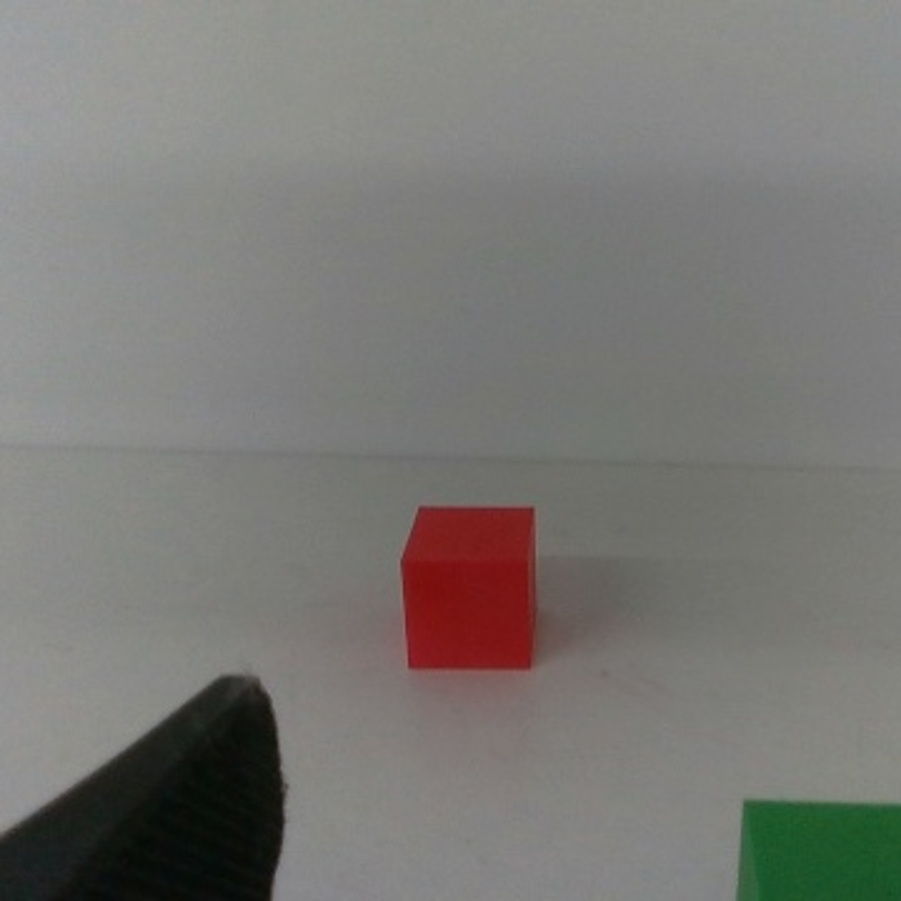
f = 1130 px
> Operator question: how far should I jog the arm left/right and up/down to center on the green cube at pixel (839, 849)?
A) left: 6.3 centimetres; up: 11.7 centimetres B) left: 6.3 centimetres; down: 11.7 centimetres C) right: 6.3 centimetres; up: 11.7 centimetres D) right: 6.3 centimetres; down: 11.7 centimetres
D
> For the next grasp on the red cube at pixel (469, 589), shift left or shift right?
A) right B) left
B
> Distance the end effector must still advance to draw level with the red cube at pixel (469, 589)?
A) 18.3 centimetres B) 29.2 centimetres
B
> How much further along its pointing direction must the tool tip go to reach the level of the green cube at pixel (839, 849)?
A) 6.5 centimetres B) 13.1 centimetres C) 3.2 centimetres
B
